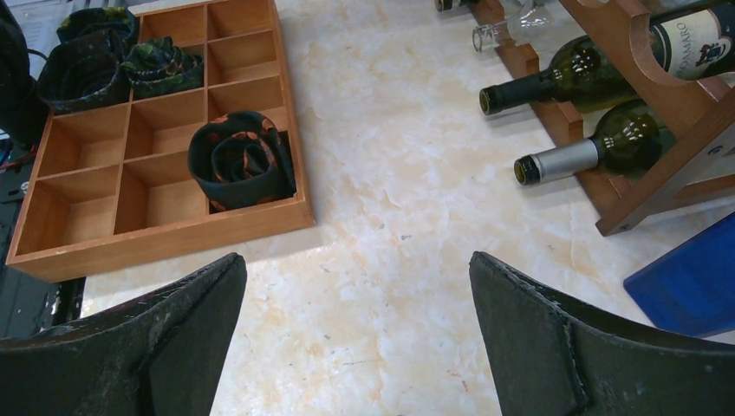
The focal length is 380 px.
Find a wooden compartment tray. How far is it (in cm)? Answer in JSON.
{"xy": [115, 212], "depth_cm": 33.6}
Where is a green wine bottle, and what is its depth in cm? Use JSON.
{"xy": [580, 80], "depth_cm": 38.2}
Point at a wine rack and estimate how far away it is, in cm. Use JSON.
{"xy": [692, 104], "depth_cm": 24.1}
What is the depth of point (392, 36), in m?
0.51
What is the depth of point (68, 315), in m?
0.34
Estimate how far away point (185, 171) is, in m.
0.39
